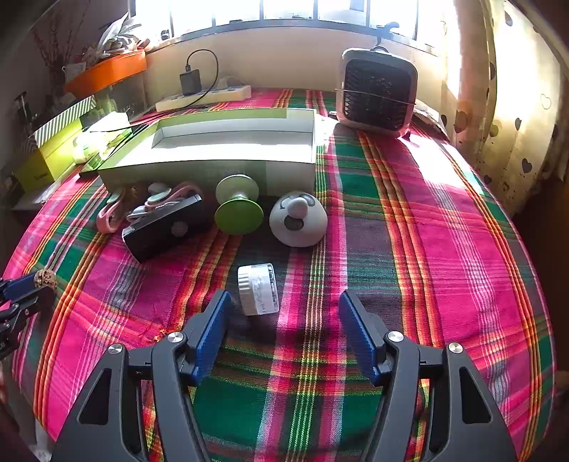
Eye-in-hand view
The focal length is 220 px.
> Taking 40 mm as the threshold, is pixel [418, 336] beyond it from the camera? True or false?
true
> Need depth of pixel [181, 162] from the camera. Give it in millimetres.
168 mm
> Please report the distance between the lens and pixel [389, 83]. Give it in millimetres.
215 mm
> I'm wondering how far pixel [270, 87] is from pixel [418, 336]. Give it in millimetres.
637 mm
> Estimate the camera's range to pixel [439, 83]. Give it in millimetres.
335 mm
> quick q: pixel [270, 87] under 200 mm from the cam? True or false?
false
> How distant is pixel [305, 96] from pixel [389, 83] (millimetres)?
272 mm
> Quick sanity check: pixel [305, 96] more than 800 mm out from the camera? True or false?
false
